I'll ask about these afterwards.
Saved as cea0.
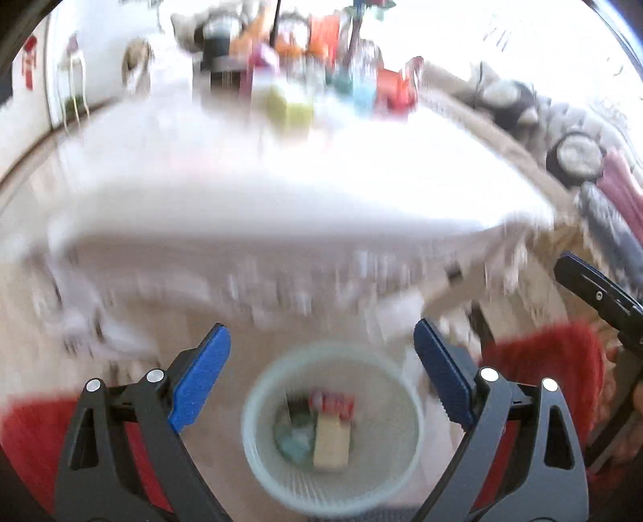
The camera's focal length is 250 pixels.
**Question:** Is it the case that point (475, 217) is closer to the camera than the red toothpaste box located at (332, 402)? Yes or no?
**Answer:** yes

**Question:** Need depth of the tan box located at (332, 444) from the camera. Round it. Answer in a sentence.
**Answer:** The tan box located at (332, 444) is at a depth of 36 cm.

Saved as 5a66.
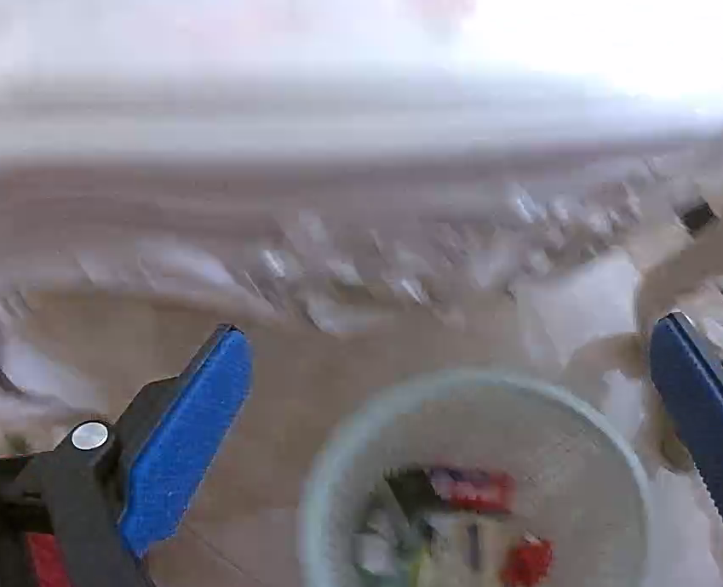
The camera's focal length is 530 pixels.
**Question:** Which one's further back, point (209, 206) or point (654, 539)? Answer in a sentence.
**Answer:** In this photo, of point (209, 206) and point (654, 539), the more distant one is point (654, 539).

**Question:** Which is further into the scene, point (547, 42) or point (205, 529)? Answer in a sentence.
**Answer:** As for point (547, 42) and point (205, 529), the farther away is point (205, 529).

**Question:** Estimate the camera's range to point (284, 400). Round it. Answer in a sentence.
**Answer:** The distance from the camera to point (284, 400) is 60 cm.

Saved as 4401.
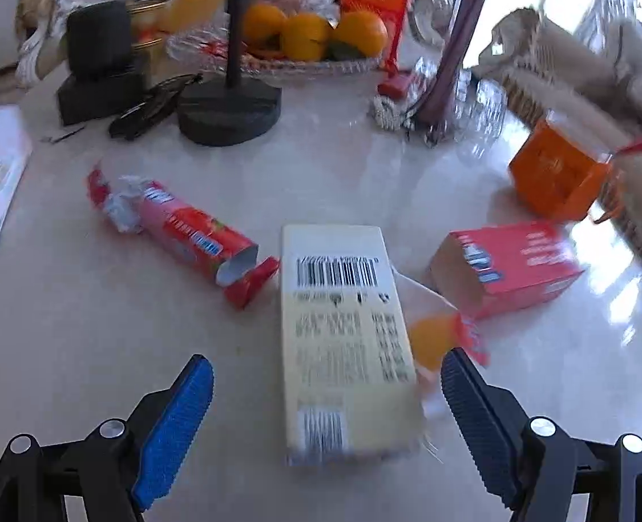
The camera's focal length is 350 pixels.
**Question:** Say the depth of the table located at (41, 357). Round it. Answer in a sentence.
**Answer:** The depth at the table located at (41, 357) is 13 cm.

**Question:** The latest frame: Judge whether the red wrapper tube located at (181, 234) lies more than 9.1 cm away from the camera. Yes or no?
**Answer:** yes

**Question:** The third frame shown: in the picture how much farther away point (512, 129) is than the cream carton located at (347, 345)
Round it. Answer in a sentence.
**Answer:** The front-to-back separation from the cream carton located at (347, 345) back to point (512, 129) is 31 cm.

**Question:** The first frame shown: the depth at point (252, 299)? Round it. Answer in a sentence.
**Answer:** The depth at point (252, 299) is 25 cm.

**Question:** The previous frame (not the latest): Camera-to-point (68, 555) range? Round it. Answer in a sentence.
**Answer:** The depth of point (68, 555) is 6 cm.

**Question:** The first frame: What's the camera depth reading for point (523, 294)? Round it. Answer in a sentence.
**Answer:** Point (523, 294) is at a depth of 66 cm.

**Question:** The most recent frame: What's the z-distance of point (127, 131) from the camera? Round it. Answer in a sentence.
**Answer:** The picture puts point (127, 131) at a depth of 27 cm.

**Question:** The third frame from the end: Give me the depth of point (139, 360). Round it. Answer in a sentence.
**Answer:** The camera is separated from point (139, 360) by 37 cm.

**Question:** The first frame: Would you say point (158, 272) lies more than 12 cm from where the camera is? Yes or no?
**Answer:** yes

